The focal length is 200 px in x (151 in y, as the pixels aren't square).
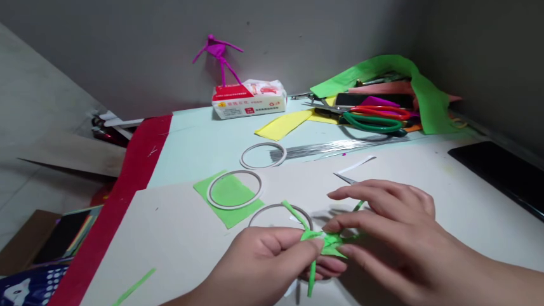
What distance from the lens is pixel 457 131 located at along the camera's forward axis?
1.068 feet

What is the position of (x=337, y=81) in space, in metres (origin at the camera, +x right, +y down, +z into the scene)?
(0.168, -0.241, 0.506)

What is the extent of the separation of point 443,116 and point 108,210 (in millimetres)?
618

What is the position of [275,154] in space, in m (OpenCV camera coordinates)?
(0.007, 0.004, 0.369)

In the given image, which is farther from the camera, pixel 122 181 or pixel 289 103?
pixel 289 103

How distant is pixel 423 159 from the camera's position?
28.3 centimetres

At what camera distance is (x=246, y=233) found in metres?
0.163

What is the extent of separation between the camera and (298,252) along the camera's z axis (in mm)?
141

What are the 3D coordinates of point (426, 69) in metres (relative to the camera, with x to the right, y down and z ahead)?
(0.350, -0.251, 0.430)

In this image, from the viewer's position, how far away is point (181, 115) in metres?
0.532

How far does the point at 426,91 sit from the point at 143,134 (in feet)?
2.086

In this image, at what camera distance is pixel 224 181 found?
1.048 feet

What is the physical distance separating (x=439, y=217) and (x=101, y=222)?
465 mm

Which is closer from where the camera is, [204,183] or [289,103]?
[204,183]

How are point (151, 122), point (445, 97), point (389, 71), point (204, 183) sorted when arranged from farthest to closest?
point (151, 122) → point (389, 71) → point (445, 97) → point (204, 183)

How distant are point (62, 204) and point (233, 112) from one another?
1.486 m

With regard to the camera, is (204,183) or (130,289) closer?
(130,289)

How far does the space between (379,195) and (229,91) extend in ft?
1.373

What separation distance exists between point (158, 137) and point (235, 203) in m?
0.327

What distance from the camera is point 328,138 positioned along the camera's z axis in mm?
380

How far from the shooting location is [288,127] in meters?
0.431

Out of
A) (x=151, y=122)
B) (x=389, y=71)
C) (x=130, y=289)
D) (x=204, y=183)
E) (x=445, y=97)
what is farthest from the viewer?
(x=151, y=122)

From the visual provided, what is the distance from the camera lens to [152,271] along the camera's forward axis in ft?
0.757
